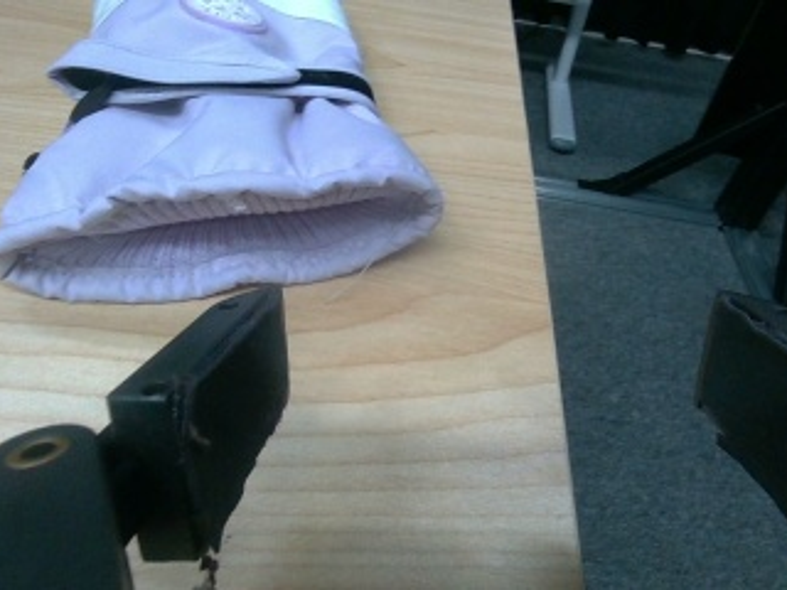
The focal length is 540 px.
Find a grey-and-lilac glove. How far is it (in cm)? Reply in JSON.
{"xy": [227, 175], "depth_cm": 13.2}
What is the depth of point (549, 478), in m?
0.128
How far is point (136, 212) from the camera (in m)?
0.128
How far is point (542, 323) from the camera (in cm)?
16.2
